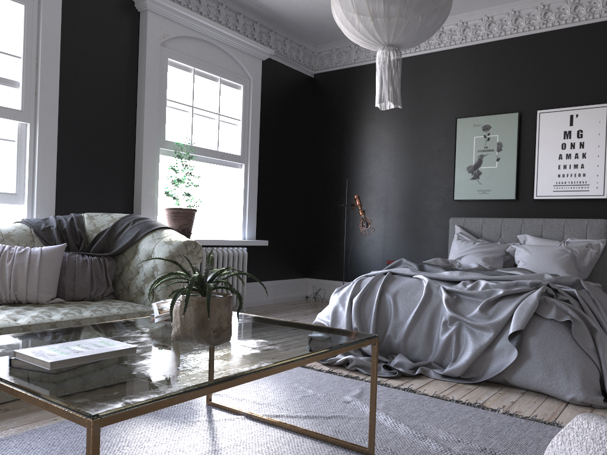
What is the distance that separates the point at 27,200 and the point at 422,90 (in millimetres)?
5059

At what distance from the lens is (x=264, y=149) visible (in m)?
7.32

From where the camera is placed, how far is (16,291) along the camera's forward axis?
143 inches

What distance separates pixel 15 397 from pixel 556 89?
6.19 m

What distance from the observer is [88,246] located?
13.9 ft

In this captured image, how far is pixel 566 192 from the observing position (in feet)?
19.8

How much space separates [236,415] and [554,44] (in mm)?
5699

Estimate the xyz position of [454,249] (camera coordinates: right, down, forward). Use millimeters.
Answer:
(1785, 139, 6220)

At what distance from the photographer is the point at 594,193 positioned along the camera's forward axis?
19.3 feet

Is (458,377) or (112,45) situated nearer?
(458,377)

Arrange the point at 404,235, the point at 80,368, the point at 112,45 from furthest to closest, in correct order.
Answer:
the point at 404,235 → the point at 112,45 → the point at 80,368

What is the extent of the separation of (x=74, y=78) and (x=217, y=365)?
4.27 meters

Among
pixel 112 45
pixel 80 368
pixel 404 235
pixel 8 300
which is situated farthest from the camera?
pixel 404 235

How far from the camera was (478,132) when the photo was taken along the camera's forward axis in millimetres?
6646

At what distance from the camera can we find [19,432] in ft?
8.42

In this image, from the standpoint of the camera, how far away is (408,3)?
10.1 feet

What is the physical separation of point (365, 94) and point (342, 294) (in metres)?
4.03

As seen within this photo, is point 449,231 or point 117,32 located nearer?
point 117,32

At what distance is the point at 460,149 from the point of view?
22.2ft

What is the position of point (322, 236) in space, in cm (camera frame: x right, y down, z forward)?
(30, -3, 808)

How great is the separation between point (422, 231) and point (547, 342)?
366 centimetres

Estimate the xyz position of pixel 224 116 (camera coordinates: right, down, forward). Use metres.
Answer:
(-0.99, -1.52, 6.55)

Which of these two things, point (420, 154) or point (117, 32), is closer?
point (117, 32)
